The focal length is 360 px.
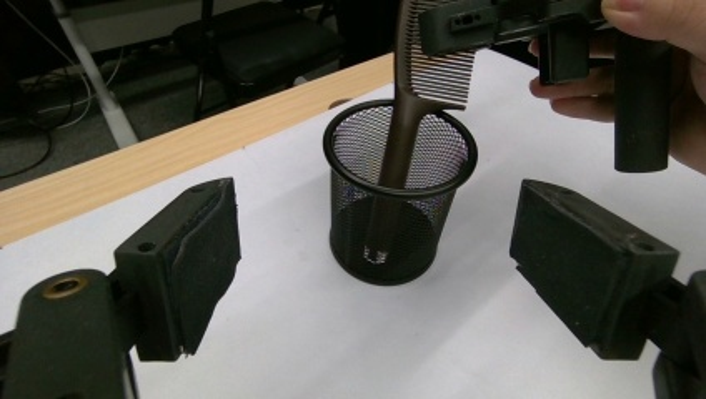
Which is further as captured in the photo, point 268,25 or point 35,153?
point 35,153

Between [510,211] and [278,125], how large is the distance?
0.27 metres

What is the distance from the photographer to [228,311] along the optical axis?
9.45 inches

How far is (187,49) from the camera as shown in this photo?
101.5 centimetres

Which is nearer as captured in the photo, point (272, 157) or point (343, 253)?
point (343, 253)

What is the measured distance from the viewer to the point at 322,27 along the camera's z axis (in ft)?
3.57

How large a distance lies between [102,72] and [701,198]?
79.79 inches

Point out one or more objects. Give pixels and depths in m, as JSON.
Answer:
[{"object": "brown comb", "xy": [417, 100], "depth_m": 0.227}]

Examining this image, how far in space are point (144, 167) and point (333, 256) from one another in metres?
0.23

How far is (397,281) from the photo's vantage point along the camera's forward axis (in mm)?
256

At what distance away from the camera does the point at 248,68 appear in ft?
3.04

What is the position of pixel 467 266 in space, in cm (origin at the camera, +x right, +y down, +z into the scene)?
(8.5, 5.0, 27.0)

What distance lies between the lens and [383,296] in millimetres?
252

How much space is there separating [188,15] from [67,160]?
0.71 m

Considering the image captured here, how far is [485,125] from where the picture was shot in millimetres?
394

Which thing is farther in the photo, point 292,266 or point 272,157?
point 272,157

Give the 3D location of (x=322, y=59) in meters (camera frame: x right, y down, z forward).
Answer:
(-0.091, -0.416, 1.064)

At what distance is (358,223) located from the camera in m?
0.22
